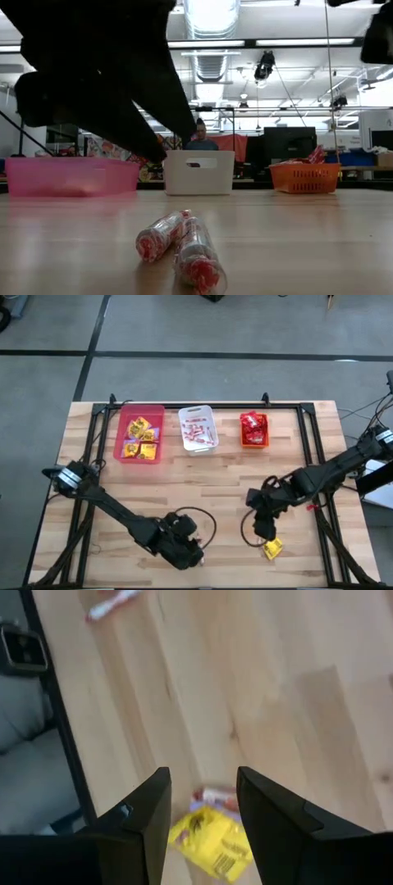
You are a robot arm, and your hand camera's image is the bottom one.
How long would a straight line from the yellow packet at (212, 841) to point (180, 803) be?
A. 1.0 inches
B. 1.9 inches
-> B. 1.9 inches
Tell me the distance from the viewpoint to the yellow packet at (212, 841).
A. 89.8 inches
B. 42.3 inches
C. 9.4 inches
D. 20.0 inches
-> C. 9.4 inches
How much distance separates the camera from point (181, 659)?
A. 5.7 inches
B. 9.9 inches
C. 17.1 inches
D. 29.8 inches
-> B. 9.9 inches
